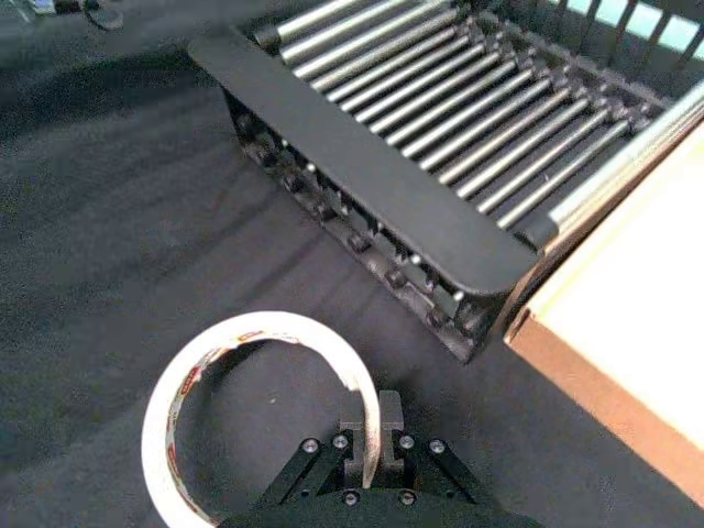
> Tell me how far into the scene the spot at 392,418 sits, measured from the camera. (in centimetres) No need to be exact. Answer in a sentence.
The spot at 392,418 appears at a camera distance of 17 centimetres.
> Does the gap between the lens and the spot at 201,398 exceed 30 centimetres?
no
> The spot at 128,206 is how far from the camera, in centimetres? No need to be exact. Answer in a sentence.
In camera coordinates, the spot at 128,206 has a depth of 29 centimetres.
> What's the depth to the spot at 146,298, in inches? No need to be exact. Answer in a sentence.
From where the picture was taken, the spot at 146,298 is about 10 inches away.
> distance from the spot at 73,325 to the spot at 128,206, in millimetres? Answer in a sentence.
Between the spot at 73,325 and the spot at 128,206, the distance is 90 millimetres.
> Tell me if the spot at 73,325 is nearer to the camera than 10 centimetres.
no
